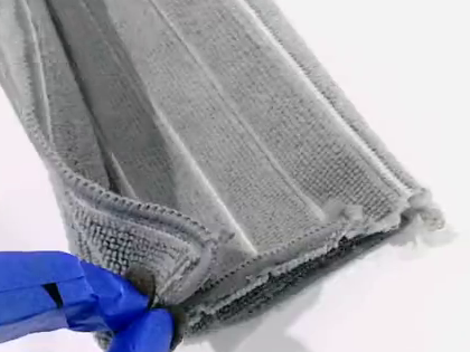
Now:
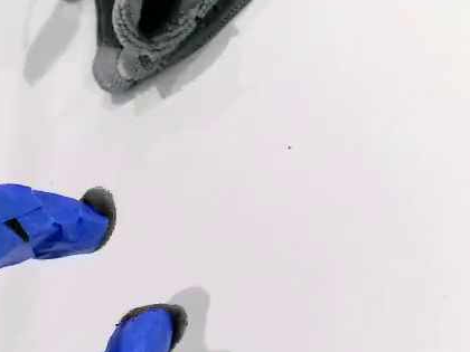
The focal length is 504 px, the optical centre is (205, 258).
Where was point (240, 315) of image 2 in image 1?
out of view
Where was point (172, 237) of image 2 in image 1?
[269, 344]
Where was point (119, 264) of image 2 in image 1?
out of view
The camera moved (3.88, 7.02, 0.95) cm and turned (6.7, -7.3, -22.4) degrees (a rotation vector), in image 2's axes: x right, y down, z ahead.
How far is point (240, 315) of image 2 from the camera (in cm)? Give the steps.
In image 1: out of view, so can't triangulate
Estimated depth ≈ 14.3 cm
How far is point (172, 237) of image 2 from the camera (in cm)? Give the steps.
In image 1: (269, 344)
Lens distortion: small
With the camera's turn undone = (269, 344) rotated by (-6.7, 7.3, 22.4) degrees = (285, 439)
Parallax in y = 439 − 237 = 202 px
Pixels from centre = 439 − 258 = 181 px
Depth = (focal length × move down − pixels from centre × move ahead) / parallax = (504 × 7.02 − 181 × 0.95) / 202 = (3538.08 − 171.95) / 202 = 3366.13 / 202 = 16.7 cm
